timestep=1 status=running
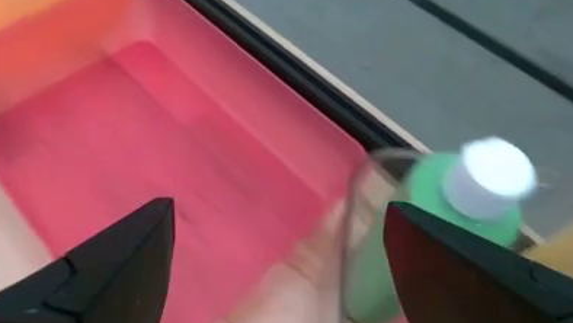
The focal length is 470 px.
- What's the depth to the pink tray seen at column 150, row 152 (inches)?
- roughly 14.3 inches
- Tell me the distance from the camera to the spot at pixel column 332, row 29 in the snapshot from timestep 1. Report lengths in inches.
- roughly 70.8 inches
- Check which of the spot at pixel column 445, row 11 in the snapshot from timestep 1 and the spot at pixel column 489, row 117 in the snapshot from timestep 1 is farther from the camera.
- the spot at pixel column 445, row 11 in the snapshot from timestep 1
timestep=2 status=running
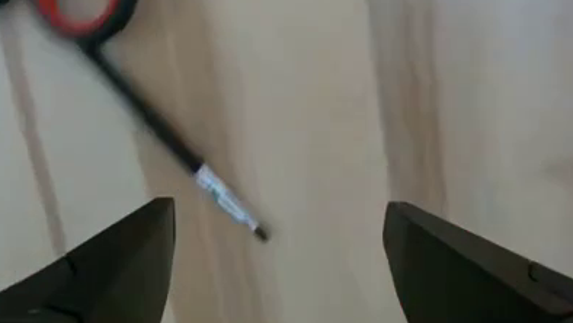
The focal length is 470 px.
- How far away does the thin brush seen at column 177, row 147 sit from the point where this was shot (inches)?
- roughly 6.6 inches
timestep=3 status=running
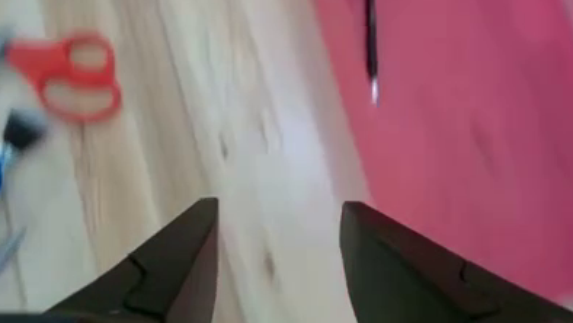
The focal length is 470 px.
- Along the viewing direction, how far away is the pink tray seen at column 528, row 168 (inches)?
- roughly 12.7 inches
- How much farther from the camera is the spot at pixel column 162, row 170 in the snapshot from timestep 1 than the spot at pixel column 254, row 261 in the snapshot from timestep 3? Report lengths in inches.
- 2.6 inches
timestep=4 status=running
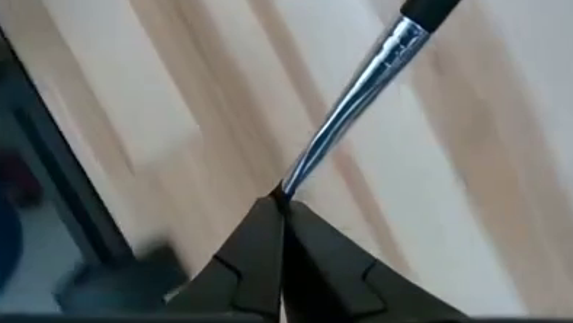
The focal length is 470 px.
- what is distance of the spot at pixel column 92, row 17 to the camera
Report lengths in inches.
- roughly 7.3 inches
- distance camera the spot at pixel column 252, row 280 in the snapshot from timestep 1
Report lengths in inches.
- roughly 12.8 inches
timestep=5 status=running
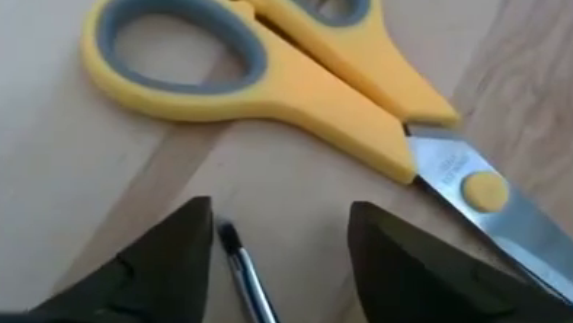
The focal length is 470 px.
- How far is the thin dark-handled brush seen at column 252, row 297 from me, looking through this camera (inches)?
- roughly 3.9 inches
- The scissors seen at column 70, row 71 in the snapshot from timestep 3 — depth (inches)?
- roughly 11.2 inches
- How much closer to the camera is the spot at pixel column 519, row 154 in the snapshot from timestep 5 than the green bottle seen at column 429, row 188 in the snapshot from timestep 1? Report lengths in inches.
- 3.5 inches
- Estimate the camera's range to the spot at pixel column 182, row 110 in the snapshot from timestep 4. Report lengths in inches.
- roughly 7.7 inches
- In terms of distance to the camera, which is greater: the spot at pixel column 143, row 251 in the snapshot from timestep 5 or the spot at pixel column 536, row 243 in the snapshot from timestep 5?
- the spot at pixel column 536, row 243 in the snapshot from timestep 5
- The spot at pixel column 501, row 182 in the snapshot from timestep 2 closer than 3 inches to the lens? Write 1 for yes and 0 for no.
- 0
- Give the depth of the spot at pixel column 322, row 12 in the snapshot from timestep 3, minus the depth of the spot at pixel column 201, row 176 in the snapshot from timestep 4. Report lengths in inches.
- 4.6 inches
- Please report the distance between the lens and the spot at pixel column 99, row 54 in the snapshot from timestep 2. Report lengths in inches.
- roughly 6.3 inches
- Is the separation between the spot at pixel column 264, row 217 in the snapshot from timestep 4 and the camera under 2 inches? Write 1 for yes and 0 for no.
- 0
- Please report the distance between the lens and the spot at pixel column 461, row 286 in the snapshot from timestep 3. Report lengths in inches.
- roughly 2.7 inches
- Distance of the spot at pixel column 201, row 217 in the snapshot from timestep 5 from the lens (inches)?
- roughly 3.7 inches
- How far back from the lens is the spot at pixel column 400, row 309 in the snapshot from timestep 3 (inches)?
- roughly 3.1 inches
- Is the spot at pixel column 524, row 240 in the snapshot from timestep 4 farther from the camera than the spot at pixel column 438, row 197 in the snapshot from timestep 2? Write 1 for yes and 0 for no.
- 1
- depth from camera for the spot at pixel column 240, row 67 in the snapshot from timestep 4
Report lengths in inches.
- roughly 7.6 inches
